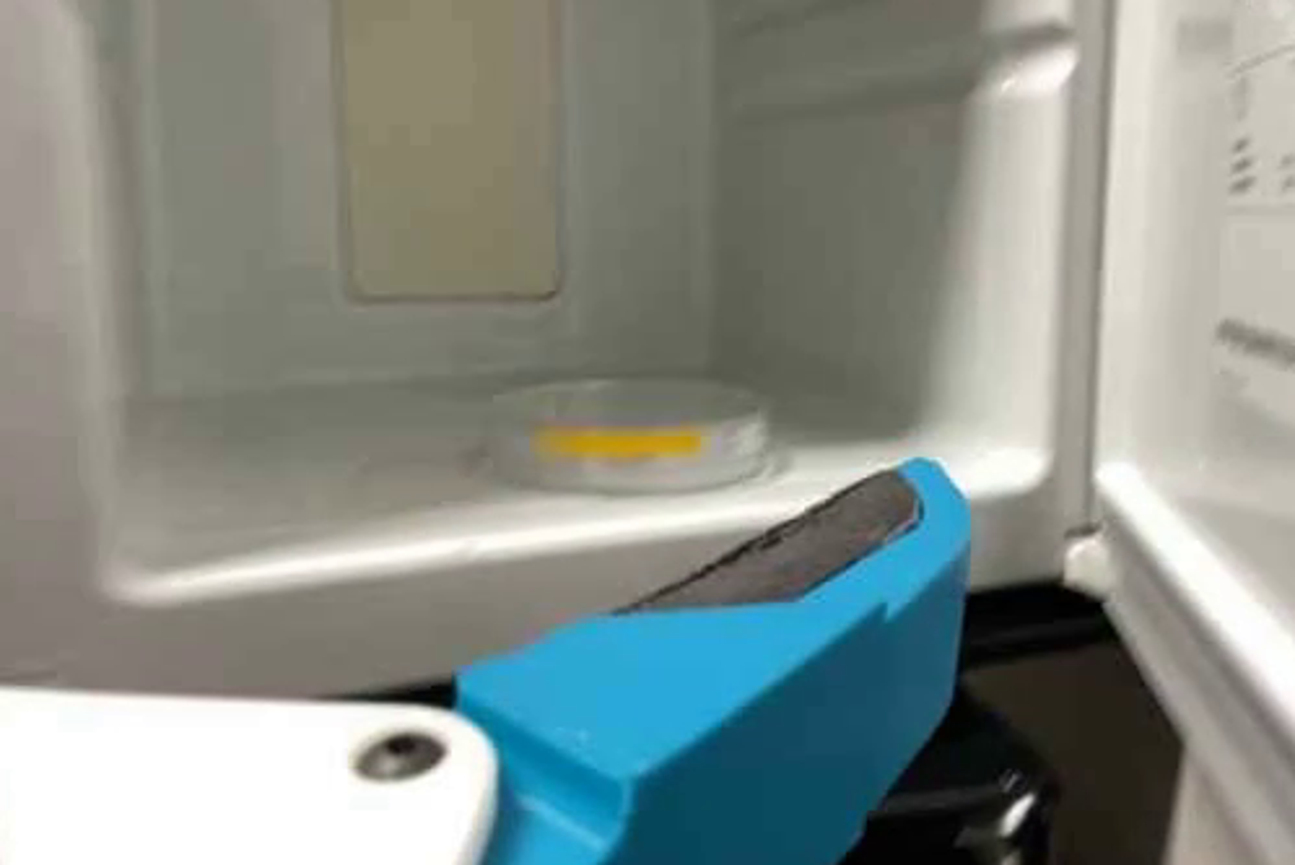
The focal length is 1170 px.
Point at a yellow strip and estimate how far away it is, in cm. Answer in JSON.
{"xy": [559, 442], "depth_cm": 34.4}
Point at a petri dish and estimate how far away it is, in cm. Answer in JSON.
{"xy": [696, 445], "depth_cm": 34.3}
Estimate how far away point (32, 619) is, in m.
0.257
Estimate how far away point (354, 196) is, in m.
0.514
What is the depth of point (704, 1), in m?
0.560
